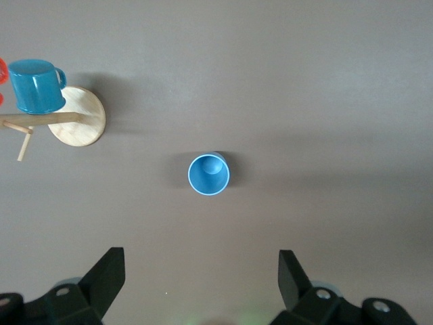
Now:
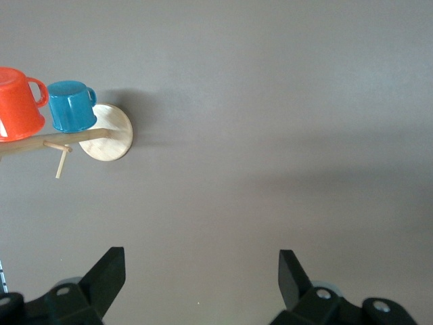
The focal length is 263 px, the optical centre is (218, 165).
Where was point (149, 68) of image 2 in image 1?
[125, 53]
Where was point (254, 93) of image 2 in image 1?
[231, 86]
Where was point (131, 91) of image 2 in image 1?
[105, 76]
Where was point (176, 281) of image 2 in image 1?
[145, 271]
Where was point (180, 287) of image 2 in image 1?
[149, 277]
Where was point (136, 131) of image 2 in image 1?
[109, 117]
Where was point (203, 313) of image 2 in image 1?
[171, 303]
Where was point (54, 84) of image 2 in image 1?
[17, 62]
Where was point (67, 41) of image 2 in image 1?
[38, 17]
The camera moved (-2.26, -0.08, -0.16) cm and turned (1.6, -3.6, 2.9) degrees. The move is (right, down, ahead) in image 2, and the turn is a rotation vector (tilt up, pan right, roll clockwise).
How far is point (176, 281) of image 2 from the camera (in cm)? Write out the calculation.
In image 1: (145, 271)
Lens distortion: small
Without the rotation = (145, 271) rotated by (-1.6, 3.6, -2.9) degrees = (167, 281)
Shift in x = 167 − 176 = -9 px, too small to triangulate
Estimated depth ≈ 66.9 cm
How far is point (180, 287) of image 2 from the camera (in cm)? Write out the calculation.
In image 1: (149, 277)
Lens distortion: small
Without the rotation = (149, 277) rotated by (-1.6, 3.6, -2.9) degrees = (172, 287)
Shift in x = 172 − 180 = -8 px, too small to triangulate
Estimated depth ≈ 67.1 cm
